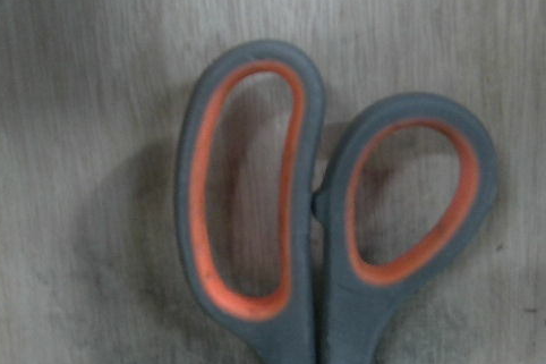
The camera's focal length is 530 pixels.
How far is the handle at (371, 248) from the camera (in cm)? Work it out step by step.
True size: about 3.5 cm
Opposite edges: (315, 213), (425, 281)
Size in the image = sqrt((425 - 315)^2 + (281 - 213)^2) = 129 px
Distance from the camera = focal length * true size / size in the image = 530 * 3.5 / 129 = 14.4 cm
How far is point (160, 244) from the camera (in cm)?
14.9
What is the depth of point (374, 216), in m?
0.148
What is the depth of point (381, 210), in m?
0.148
